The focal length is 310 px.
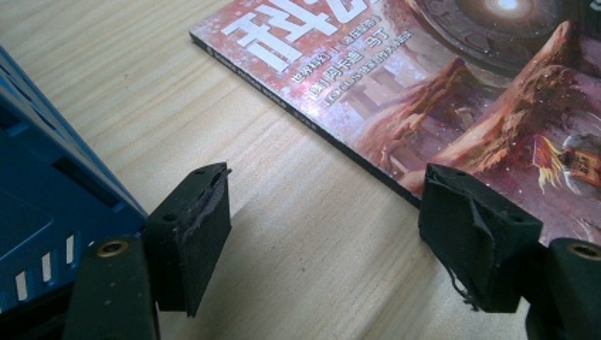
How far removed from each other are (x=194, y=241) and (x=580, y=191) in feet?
0.41

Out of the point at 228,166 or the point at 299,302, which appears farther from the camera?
the point at 228,166

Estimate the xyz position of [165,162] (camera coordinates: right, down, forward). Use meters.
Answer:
(-0.053, -0.003, 0.120)

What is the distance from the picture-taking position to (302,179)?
116mm

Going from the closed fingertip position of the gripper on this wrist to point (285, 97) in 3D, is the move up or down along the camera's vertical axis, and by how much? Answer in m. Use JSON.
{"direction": "up", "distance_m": 0.038}

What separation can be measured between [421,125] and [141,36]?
14.4 centimetres

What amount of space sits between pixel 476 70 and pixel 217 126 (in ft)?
0.38

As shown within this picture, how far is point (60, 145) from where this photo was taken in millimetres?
63

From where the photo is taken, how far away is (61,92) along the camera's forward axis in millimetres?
138

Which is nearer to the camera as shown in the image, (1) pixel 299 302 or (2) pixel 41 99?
(1) pixel 299 302

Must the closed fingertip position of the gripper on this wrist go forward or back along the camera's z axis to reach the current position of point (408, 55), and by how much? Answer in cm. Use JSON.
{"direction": "forward", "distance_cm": 2.6}

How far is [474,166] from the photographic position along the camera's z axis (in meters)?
0.11

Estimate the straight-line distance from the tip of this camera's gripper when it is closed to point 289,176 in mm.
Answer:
15

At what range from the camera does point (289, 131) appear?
127mm

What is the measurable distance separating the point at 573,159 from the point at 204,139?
0.14m

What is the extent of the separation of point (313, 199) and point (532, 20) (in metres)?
0.14

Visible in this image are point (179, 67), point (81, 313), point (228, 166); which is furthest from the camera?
point (179, 67)

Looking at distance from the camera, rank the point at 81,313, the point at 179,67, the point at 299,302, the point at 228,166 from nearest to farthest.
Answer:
the point at 81,313 → the point at 299,302 → the point at 228,166 → the point at 179,67

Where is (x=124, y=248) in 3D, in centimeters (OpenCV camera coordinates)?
(-3.5, 1.6, 6.1)

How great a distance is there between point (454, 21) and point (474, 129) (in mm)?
67

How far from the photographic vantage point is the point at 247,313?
0.306 ft

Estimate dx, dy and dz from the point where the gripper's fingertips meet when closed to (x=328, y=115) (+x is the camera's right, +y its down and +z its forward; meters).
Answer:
(0.002, -0.030, 0.011)

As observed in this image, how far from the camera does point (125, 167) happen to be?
11.8 centimetres

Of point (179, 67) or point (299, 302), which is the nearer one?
point (299, 302)

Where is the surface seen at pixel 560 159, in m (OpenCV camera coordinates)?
(0.095, -0.004, 0.112)

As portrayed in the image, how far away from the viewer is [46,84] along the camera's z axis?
0.14 meters

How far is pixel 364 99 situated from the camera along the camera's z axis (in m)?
0.13
